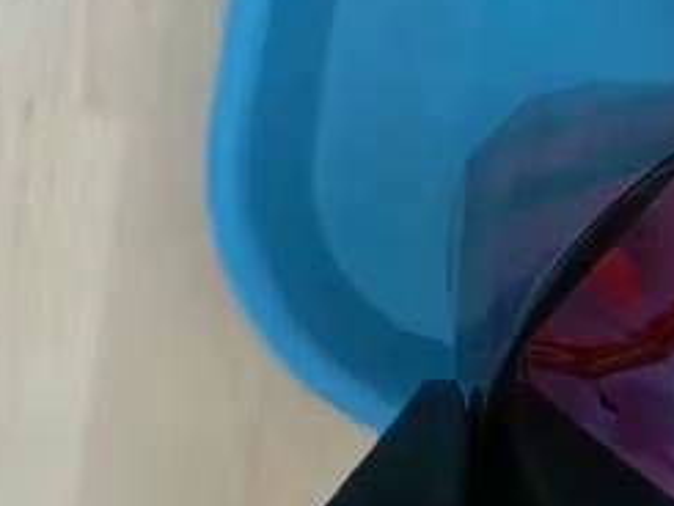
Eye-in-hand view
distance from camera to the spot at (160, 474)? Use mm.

239

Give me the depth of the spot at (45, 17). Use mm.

230

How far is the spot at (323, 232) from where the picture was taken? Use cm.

22.3

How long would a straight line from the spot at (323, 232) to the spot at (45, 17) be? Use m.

0.089

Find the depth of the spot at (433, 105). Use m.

0.220

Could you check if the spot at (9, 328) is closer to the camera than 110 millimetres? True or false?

False.

